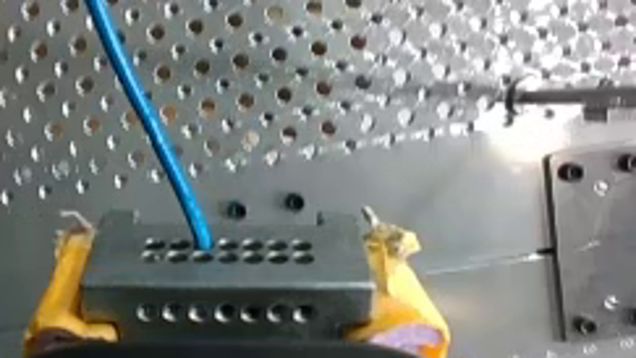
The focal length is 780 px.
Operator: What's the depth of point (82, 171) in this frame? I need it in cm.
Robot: 39.6cm.
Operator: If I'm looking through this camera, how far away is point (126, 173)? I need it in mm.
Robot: 398mm.
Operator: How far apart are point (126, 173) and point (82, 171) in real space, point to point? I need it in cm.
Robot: 2.3cm.
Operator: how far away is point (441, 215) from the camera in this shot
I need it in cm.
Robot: 41.8cm.
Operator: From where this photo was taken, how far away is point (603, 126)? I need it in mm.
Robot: 422mm.
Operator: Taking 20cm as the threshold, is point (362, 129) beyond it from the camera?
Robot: Yes.
